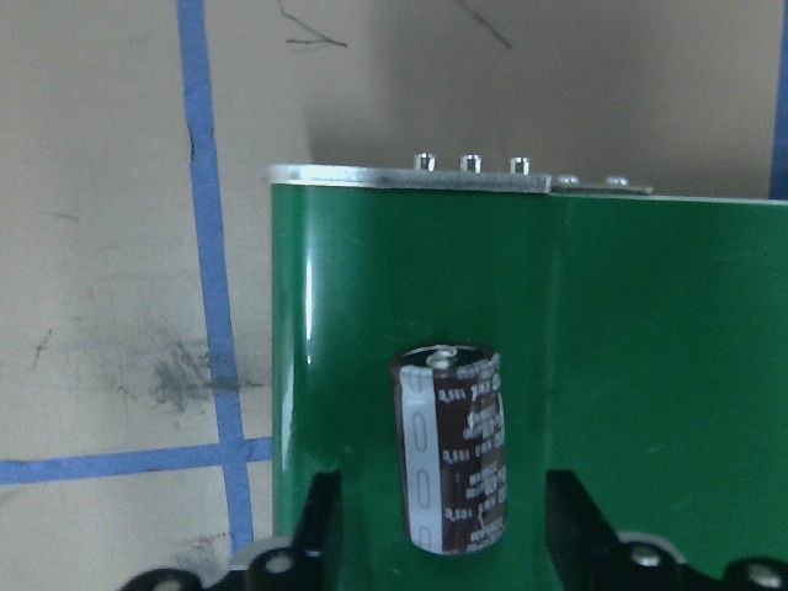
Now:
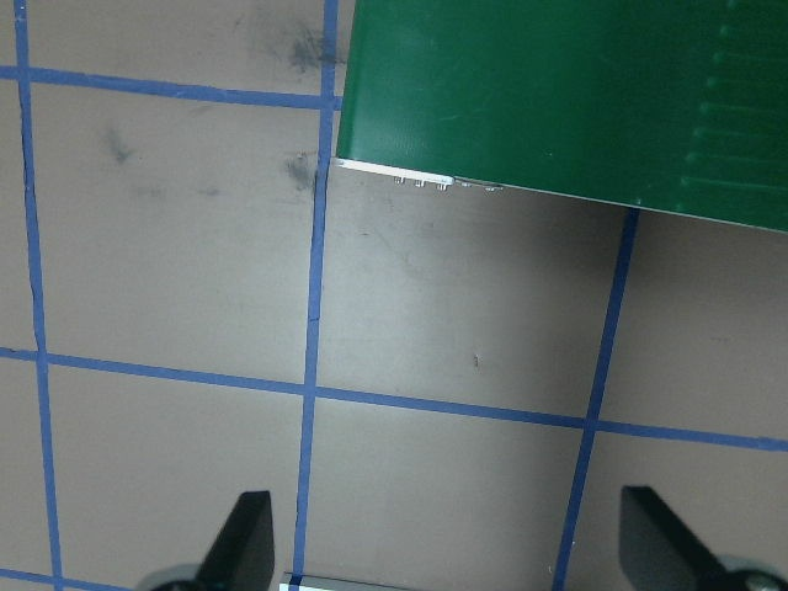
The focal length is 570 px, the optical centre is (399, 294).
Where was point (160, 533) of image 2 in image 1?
out of view
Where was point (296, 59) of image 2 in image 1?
[164, 393]
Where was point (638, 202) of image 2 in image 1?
out of view
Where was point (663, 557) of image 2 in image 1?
on the gripper
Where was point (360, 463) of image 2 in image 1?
out of view
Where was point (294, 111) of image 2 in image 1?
[176, 475]
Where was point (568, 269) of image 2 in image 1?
out of view
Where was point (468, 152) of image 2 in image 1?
out of view
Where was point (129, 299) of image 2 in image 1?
out of view
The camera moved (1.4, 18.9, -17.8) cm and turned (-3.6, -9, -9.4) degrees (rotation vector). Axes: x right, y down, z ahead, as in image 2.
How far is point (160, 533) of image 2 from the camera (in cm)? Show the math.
In image 1: out of view, so can't triangulate
Estimated depth ≈ 54.2 cm
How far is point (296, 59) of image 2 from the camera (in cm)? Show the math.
In image 1: (164, 393)
Lens distortion: small
Without the rotation = (164, 393) rotated by (3.6, 9, 9.4) degrees = (255, 322)
Parallax in y = 322 - 59 = 263 px
Pixels from centre = 322 - 294 = 28 px
Depth = (focal length * move down - pixels from centre * move ahead) / parallax = (570 * 18.9 - 28 * (-17.8)) / 263 = (10773 - (-498.4)) / 263 = 11271.4 / 263 = 42.9 cm
